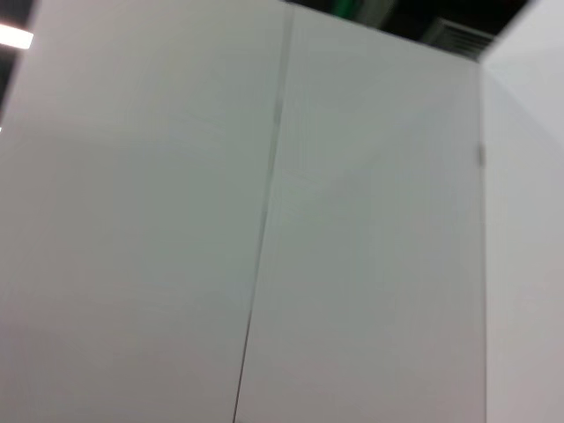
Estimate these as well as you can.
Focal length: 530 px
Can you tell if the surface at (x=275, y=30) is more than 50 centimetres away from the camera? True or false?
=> true
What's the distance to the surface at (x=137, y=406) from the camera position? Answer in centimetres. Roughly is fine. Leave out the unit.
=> 68
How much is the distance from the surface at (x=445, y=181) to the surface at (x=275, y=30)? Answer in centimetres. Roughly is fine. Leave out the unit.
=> 38
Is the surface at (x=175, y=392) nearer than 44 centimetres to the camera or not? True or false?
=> false
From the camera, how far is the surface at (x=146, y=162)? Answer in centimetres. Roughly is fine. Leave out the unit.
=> 76
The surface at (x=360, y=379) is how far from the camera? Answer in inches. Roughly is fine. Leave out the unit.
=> 30
